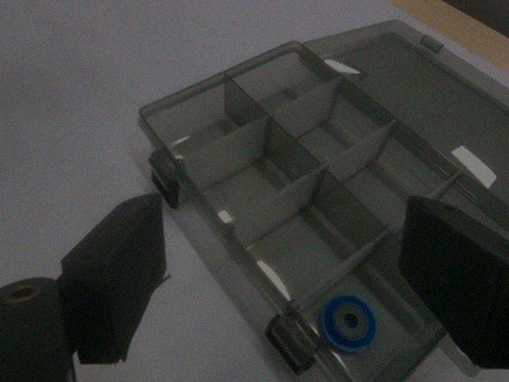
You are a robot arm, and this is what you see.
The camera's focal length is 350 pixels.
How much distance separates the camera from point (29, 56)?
29.0 cm
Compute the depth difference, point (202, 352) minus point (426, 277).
8.8 cm
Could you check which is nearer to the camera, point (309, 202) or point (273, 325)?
Point (273, 325)
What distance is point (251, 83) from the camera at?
25.2 cm
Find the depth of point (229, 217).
21.8 cm
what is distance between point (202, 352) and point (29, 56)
28.1 cm
